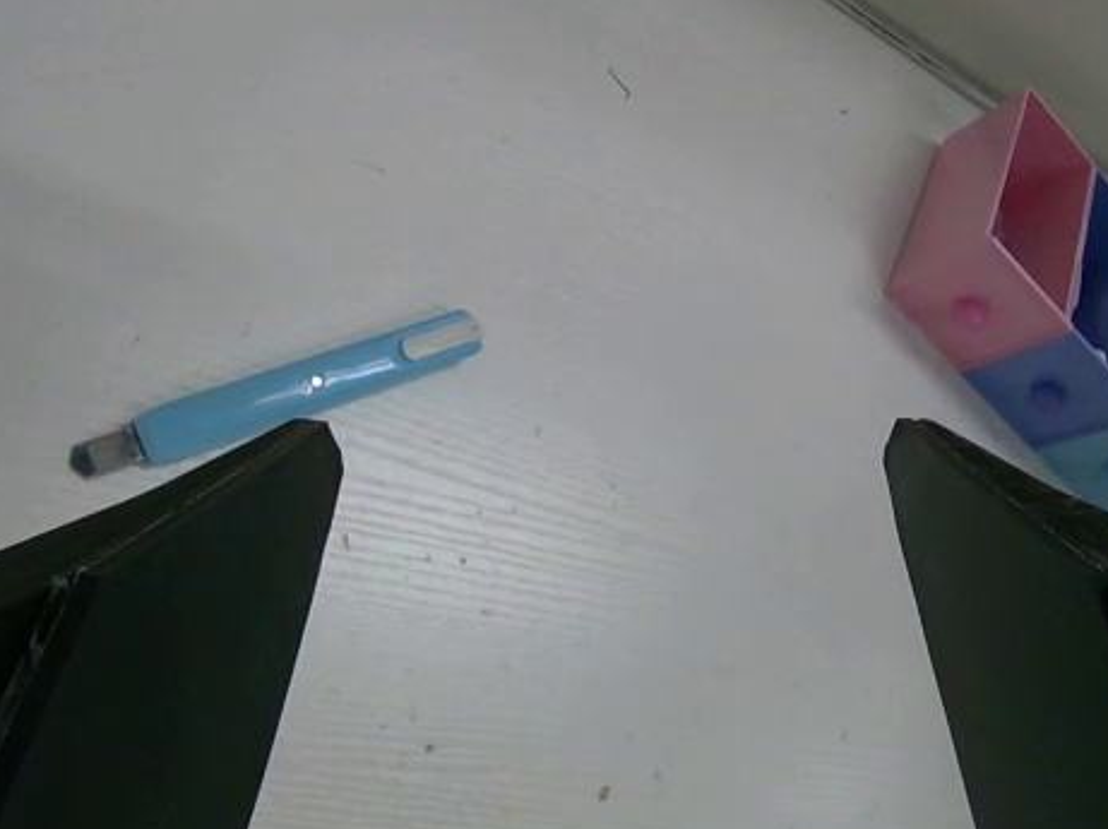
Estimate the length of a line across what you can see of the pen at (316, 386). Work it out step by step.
Actual span ~ 14.2 cm
Edge pixels: (70, 466), (482, 333)
Span in pixels = sqrt((482 - 70)**2 + (466 - 333)**2) = 433 px
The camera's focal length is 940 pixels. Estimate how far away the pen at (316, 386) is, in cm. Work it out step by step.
Distance from the camera = focal length * actual span / span in pixels = 940 * 14.2 / 433 = 30.8 cm
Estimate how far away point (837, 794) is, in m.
0.399
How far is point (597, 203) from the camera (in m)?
0.439
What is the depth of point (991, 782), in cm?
10.5
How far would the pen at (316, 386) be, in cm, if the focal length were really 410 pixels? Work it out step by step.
Distance from the camera = focal length * actual span / span in pixels = 410 * 14.2 / 433 = 13.4 cm
